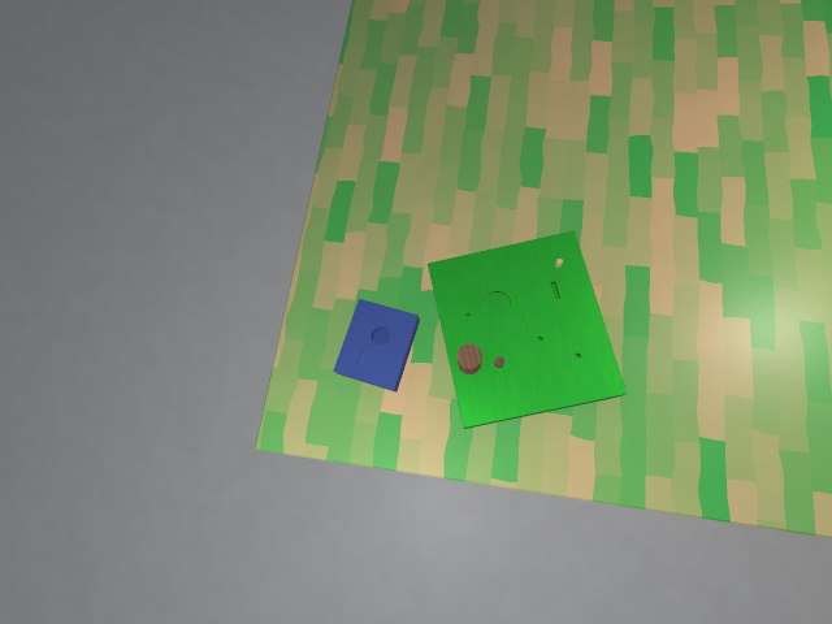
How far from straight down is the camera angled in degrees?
~17 degrees
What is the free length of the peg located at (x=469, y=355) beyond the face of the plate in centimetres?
~4.3 cm
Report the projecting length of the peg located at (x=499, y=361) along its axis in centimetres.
~1.4 cm
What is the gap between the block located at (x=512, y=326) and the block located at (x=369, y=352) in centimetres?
~2.4 cm
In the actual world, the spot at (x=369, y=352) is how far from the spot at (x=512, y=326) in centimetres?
~17.0 cm
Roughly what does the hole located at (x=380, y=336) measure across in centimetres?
~2.3 cm
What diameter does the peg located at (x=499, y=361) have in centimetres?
~1.0 cm
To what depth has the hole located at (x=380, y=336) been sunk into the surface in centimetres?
~1.1 cm
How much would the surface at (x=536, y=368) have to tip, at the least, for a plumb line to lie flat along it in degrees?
~90 degrees
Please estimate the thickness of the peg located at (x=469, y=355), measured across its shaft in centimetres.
~2.7 cm
